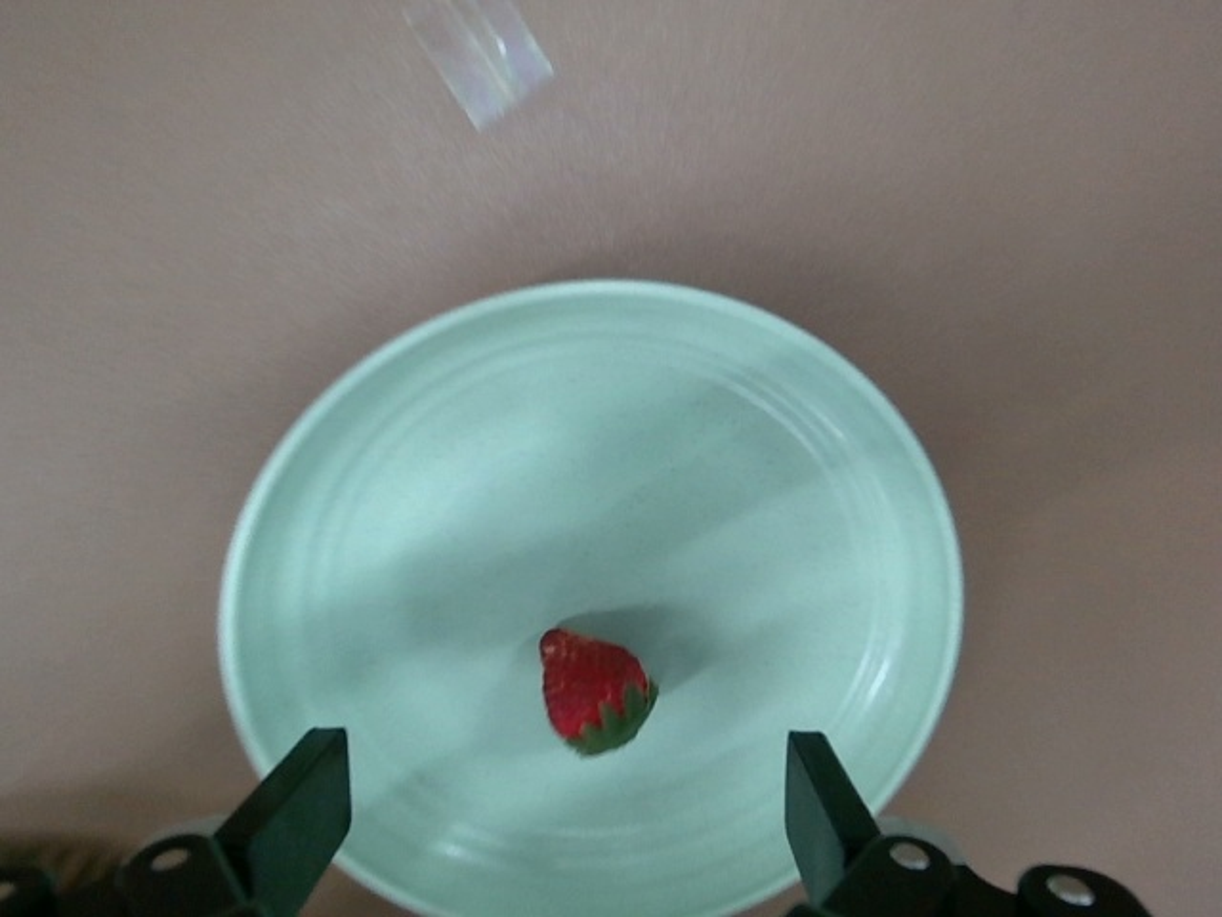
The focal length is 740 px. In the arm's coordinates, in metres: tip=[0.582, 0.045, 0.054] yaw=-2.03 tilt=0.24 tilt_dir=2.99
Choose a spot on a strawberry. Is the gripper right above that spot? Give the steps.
Strawberry: at (596, 694)
Spot straight below the gripper: (567, 626)
Error right in the image ≈ 0.007 m
Error up in the image ≈ -0.010 m
Image right, in the arm's axes = (cos(yaw), sin(yaw)) = (cos(-2.03), sin(-2.03)) = (-0.443, -0.896)
Image up, in the arm's axes = (-sin(yaw), cos(yaw)) = (0.896, -0.443)
Move = error right * image right + error up * image up = 0.007 * (-0.443, -0.896) + (-0.010) * (0.896, -0.443) = (-0.012, -0.002) m
New position = tip + move = (0.582, 0.045) + (-0.012, -0.002) = (0.570, 0.043) m
Distance to move = sqrt((-0.012)^2 + (-0.002)^2) = 0.012 m
Lined up (within 0.02 m)? 0.012 < 0.02, so yes
